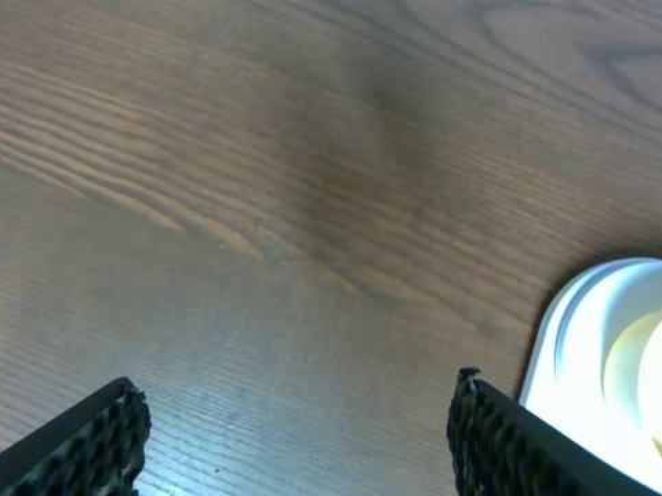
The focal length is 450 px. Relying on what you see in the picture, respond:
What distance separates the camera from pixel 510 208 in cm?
34.6

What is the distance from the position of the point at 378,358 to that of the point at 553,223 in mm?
168

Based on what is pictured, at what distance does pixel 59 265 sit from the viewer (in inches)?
11.73

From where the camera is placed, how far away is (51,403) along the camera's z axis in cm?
28.2

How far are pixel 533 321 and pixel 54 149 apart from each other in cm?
36.9

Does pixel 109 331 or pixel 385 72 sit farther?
pixel 385 72

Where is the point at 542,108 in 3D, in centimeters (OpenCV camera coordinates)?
(16.6, -11.0, 36.4)

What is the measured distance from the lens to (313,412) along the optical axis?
0.302m

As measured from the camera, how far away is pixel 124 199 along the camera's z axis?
311mm

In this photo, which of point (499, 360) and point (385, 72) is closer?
point (499, 360)

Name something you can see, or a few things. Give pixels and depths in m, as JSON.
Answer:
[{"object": "scale", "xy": [573, 343], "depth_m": 0.298}]

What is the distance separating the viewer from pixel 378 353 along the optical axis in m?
0.315

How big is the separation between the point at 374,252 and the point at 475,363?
0.343 feet

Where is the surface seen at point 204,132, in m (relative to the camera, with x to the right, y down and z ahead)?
(-0.094, -0.086, 0.327)

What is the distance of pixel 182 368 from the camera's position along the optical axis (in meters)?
0.296

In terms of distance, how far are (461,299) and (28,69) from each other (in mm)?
364

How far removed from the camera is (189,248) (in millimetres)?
311

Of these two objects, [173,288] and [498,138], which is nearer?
[173,288]
